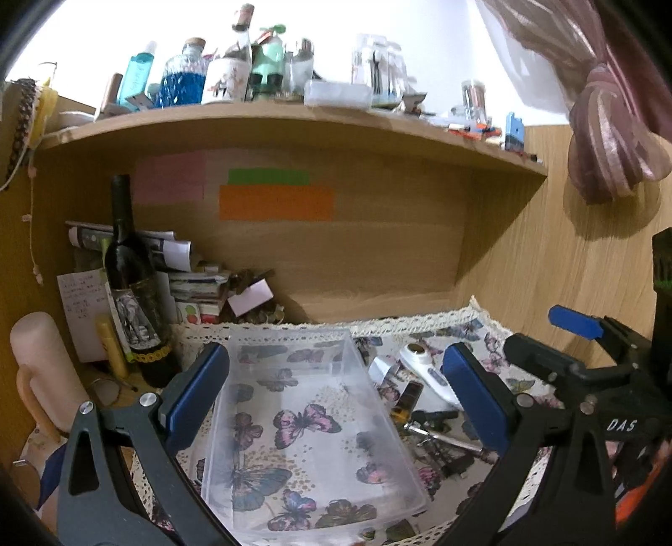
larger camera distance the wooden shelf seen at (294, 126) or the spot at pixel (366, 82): The spot at pixel (366, 82).
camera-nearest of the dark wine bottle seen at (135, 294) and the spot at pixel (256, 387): The dark wine bottle seen at (135, 294).
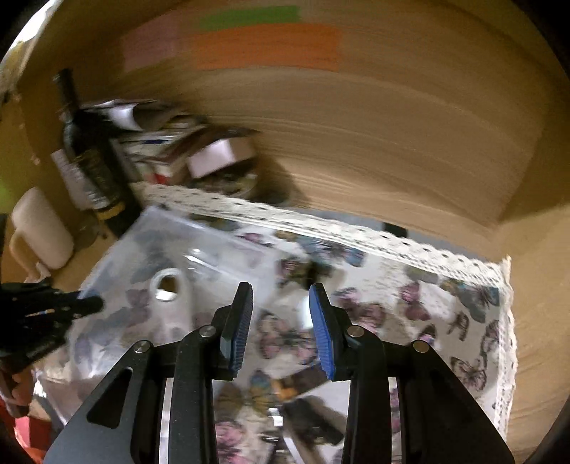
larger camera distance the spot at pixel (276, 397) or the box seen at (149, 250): The box seen at (149, 250).
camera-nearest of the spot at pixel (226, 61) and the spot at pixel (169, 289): The spot at pixel (169, 289).
